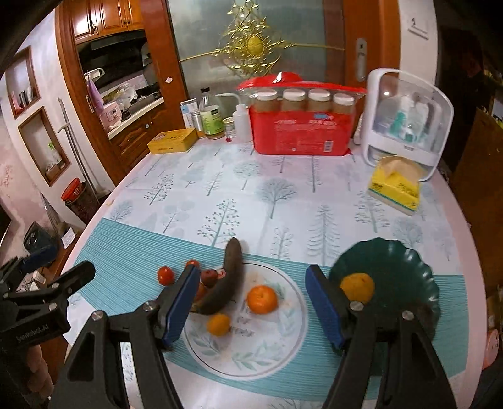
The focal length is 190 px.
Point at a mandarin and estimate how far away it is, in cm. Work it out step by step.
Pixel: (262, 298)
Opposite edges: (245, 299), (278, 299)
Apparent span = 278 - 245 = 33 px
True span ~ 4.7 cm
Depth = focal length * true span / apparent span = 190 * 4.7 / 33 = 27.1 cm
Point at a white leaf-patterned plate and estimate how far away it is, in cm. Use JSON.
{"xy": [251, 352], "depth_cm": 22.9}
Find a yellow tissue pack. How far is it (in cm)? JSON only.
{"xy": [396, 188], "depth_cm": 33.6}
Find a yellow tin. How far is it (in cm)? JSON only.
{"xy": [171, 141], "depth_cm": 60.2}
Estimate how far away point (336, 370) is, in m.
0.191
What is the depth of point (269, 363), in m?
0.215
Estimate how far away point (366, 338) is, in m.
0.051
